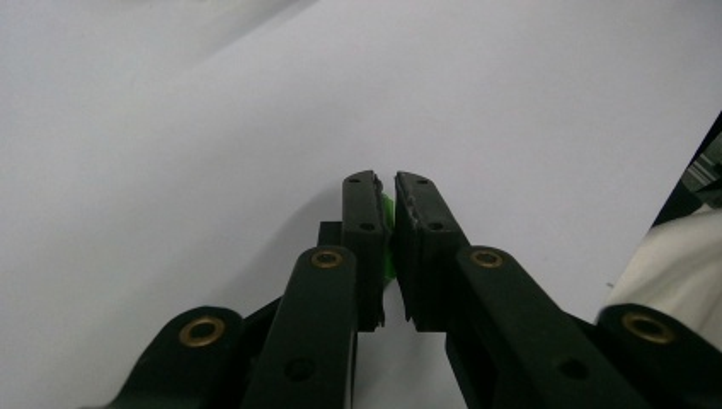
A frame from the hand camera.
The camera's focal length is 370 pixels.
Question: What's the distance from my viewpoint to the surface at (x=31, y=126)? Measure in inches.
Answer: 4.1 inches or so.

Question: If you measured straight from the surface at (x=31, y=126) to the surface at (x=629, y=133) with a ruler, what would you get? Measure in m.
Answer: I get 0.204 metres.

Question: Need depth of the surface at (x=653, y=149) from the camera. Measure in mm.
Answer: Depth: 146 millimetres.

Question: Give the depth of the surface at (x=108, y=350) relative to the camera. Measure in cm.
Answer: Around 9.1 centimetres.

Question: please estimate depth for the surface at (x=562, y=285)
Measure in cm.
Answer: Roughly 12.0 centimetres.

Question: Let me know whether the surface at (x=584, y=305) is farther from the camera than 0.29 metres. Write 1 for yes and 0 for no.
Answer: 0

